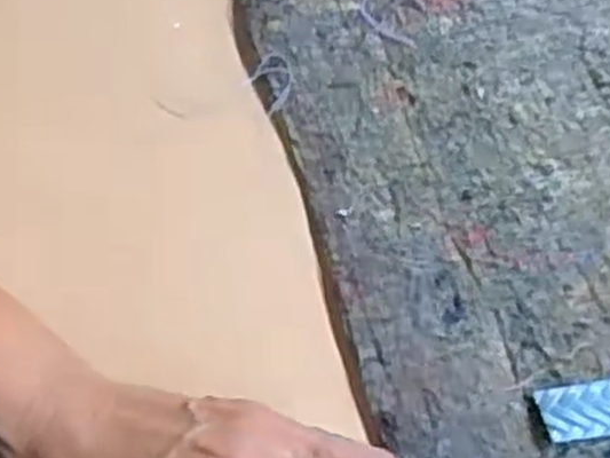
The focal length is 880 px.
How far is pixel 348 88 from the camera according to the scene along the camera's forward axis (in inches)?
14.32

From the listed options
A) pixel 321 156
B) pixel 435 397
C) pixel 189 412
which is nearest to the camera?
pixel 189 412

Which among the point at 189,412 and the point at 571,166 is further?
the point at 571,166

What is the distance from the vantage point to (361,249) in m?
0.34

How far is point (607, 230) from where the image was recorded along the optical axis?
1.134 feet

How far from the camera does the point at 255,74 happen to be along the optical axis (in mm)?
364

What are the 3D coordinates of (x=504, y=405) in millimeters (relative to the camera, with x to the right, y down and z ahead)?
(70, 63, 318)

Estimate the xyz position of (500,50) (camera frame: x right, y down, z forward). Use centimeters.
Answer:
(8.1, -7.4, 37.4)

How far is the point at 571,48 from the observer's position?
376mm

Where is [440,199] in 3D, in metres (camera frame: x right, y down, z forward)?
(0.052, -0.011, 0.348)

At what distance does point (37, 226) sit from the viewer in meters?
0.38

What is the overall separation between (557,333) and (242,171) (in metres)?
0.14

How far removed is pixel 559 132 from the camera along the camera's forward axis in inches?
14.26

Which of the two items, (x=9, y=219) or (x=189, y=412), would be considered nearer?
(x=189, y=412)

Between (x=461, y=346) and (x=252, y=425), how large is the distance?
99 mm

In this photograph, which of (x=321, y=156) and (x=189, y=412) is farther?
(x=321, y=156)

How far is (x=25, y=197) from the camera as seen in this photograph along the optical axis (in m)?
0.38

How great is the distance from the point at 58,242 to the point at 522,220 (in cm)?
19.6

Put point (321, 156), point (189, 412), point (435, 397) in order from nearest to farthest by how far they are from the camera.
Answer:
point (189, 412) < point (435, 397) < point (321, 156)

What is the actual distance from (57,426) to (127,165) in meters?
0.14

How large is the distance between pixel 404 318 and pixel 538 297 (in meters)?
0.05

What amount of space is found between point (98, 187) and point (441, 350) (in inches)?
6.29

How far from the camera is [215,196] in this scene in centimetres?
37.8
